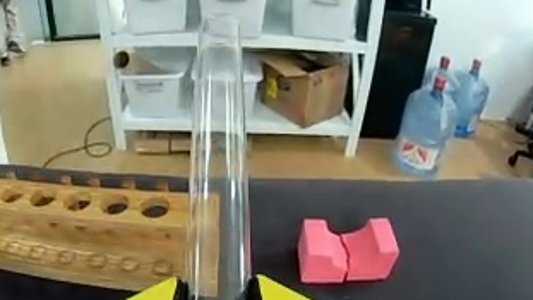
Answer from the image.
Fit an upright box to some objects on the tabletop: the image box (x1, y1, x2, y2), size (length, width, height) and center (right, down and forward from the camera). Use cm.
pink block: [298, 219, 348, 285], [4.0, 3.8, 3.7], [4.9, 9.1, 30.3] cm
pink block: [341, 218, 399, 281], [4.0, 3.9, 3.9], [9.1, 9.2, 30.7] cm

